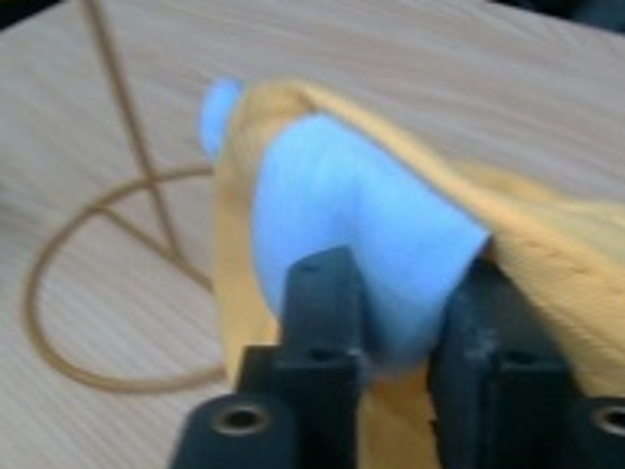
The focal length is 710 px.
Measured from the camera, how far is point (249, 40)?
1.776 ft

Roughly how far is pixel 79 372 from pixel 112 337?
0.024m

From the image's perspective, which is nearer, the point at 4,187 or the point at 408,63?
the point at 4,187

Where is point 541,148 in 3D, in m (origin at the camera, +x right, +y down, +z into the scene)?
(0.129, -0.048, 0.400)

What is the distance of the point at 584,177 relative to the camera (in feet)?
1.241

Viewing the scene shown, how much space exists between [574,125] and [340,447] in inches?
14.86

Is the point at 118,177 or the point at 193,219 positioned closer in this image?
the point at 193,219

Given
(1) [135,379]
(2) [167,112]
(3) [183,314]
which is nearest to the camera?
(1) [135,379]

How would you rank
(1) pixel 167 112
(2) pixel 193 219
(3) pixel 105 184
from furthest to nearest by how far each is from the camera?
(1) pixel 167 112 > (3) pixel 105 184 > (2) pixel 193 219

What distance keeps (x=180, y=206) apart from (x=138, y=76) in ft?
0.527

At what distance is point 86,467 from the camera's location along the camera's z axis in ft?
0.928

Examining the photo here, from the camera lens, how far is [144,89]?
1.657 ft

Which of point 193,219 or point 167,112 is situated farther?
point 167,112

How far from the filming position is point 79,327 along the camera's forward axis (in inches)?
13.45

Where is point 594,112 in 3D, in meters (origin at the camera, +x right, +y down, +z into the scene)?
(0.166, -0.071, 0.420)

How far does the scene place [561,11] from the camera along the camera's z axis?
168.5 cm

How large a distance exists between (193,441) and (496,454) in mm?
34

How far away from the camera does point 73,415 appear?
0.303m

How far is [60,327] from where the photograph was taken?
0.343 meters

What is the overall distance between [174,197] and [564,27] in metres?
0.295

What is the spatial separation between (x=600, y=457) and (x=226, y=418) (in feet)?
0.119

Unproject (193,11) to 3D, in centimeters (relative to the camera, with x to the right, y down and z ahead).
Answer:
(-9.7, -18.1, 59.1)

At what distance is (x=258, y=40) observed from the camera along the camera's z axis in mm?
539
